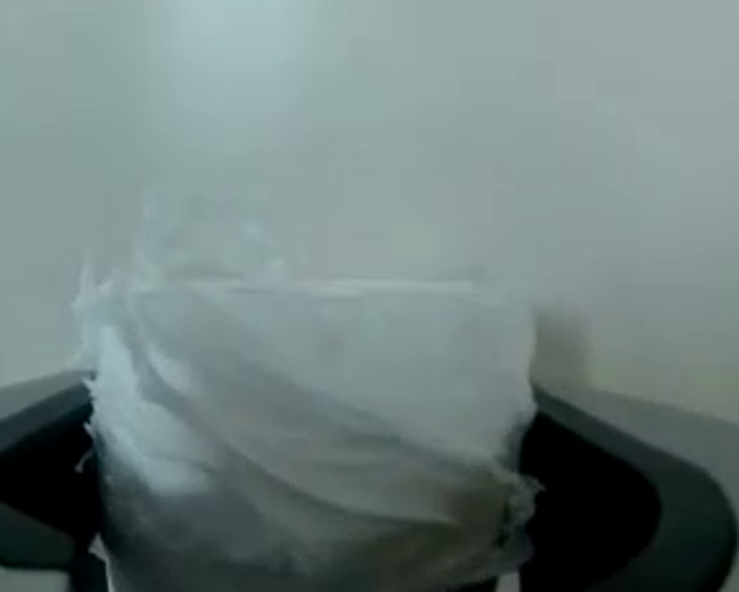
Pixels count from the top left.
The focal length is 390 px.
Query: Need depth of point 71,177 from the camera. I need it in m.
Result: About 0.150 m.
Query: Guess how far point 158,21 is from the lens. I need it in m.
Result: About 0.113 m.
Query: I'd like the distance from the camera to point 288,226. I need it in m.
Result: About 0.132 m.
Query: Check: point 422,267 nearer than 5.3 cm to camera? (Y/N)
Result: N.
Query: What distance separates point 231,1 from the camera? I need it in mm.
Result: About 105 mm.
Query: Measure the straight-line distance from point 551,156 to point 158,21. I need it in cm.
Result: About 15.2 cm.
